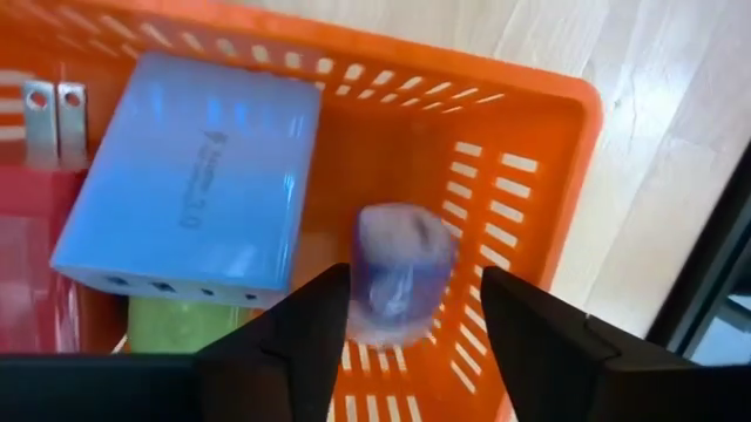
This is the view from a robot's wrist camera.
**Does the light-blue charger located at (194,186) have to move left or right to be centred horizontally in the picture?**
Right.

**Is the orange tray located at (552,106) positioned right of where the gripper is? (Y/N)**
Y.

**Which vertical image direction should the gripper follow to keep its distance from the orange tray located at (552,106)?**
Down.

**Which vertical image direction gets the gripper out of the way of the light-blue charger located at (194,186)?**
Down.

